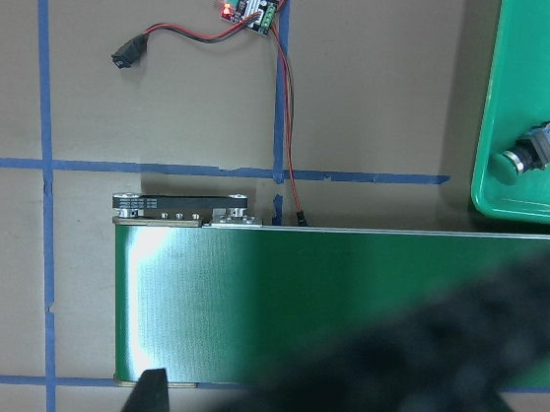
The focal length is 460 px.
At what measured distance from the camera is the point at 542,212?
0.49 metres

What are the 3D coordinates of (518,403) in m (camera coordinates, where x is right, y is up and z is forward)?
(0.284, -0.231, 0.532)

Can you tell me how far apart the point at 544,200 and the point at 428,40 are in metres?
0.22

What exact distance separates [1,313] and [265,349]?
29.2 cm

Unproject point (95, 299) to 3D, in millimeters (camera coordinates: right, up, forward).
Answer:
(-194, -101, 490)

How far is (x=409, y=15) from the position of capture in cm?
47.3

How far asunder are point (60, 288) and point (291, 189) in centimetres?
26.9

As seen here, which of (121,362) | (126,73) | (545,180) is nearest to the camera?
(121,362)

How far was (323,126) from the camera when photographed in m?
0.48

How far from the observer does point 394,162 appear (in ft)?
1.61

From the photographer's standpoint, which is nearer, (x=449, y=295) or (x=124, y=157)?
(x=449, y=295)

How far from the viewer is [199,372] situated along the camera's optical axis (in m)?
0.43

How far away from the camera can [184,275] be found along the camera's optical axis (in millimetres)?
417

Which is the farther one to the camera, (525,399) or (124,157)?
(525,399)

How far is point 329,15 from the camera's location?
469mm

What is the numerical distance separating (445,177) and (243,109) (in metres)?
0.23

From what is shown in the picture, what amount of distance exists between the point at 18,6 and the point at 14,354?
36.4 cm

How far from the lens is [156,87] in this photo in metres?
0.47

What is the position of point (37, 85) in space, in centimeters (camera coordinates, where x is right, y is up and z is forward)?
(-24.0, 12.2, 46.1)

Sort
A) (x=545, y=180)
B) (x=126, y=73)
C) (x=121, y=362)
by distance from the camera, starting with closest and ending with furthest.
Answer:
(x=121, y=362)
(x=126, y=73)
(x=545, y=180)

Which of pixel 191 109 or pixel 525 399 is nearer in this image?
pixel 191 109

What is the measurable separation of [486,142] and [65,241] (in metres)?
0.45

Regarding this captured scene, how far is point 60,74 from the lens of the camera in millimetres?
461
